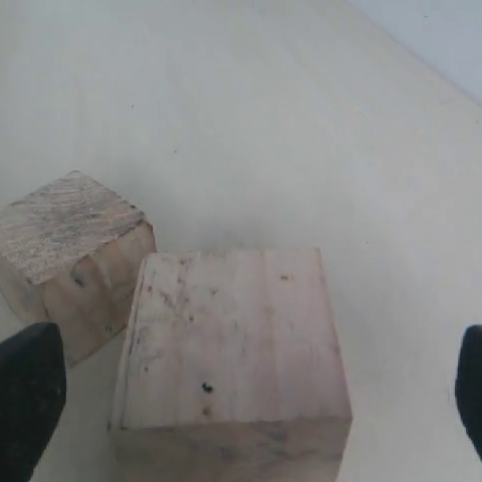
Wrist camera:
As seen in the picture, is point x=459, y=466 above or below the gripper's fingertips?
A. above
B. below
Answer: B. below
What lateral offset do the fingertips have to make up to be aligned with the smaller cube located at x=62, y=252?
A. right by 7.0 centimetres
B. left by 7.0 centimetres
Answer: B. left by 7.0 centimetres
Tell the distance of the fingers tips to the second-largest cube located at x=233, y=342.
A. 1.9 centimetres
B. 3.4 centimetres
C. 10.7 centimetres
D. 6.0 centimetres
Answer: A. 1.9 centimetres
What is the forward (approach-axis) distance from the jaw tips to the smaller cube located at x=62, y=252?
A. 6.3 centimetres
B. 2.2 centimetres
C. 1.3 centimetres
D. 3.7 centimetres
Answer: A. 6.3 centimetres
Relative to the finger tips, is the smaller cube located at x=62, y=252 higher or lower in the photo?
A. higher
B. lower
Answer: A. higher
